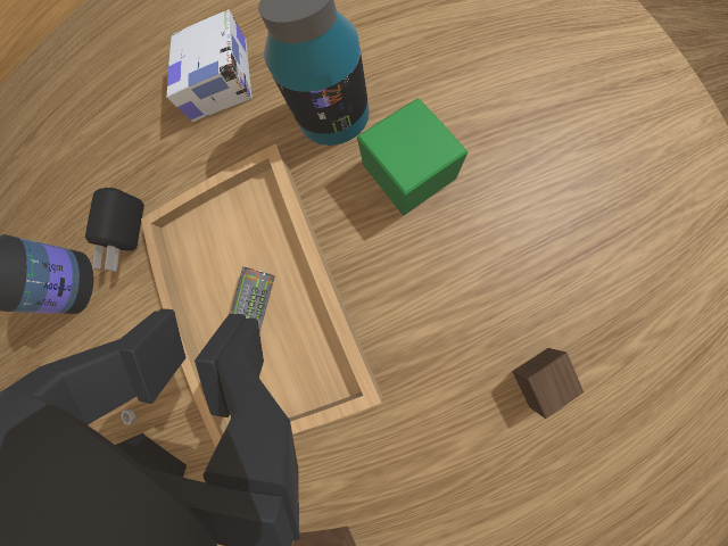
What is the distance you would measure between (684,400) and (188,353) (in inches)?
12.78

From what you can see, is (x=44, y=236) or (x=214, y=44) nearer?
(x=214, y=44)

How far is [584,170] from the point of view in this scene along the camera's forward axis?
0.184 meters

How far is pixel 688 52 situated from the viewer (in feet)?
2.578

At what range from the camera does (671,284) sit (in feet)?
0.559

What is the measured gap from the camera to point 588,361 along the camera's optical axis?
0.172 meters

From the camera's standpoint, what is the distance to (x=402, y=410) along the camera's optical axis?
18.0cm

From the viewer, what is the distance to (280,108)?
0.205m

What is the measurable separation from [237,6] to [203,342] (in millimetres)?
267

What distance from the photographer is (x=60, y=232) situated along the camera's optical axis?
0.706 feet

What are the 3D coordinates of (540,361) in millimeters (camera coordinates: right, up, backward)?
(92, -46, -163)

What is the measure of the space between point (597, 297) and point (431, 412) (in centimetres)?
11.8

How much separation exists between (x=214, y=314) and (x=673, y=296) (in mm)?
294

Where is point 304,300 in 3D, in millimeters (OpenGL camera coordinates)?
(-32, -15, -187)

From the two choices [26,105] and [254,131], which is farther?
[26,105]

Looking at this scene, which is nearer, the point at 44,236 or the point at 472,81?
the point at 472,81

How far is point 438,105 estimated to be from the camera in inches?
7.72
